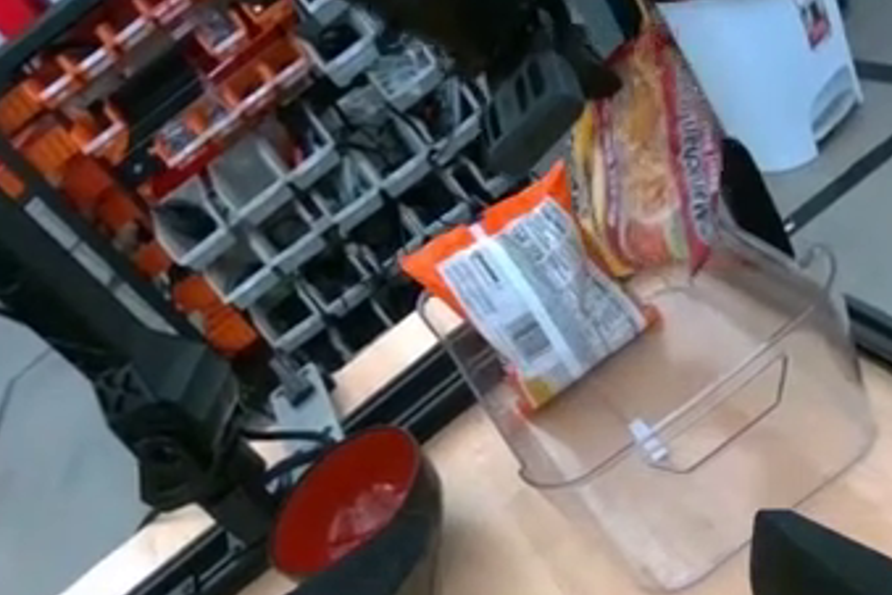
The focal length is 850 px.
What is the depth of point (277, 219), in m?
2.100
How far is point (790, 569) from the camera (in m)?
0.093
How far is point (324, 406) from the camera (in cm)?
70.0
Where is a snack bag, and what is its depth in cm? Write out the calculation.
Pixel: (503, 269)
Opposite edges: (484, 218), (581, 374)
Size in pixels = sqrt((581 - 484)^2 + (374 - 218)^2) = 184 px
Actual size ≈ 11.7 cm
Distance = focal length * actual size / size in pixels = 850 * 11.7 / 184 = 54.0 cm
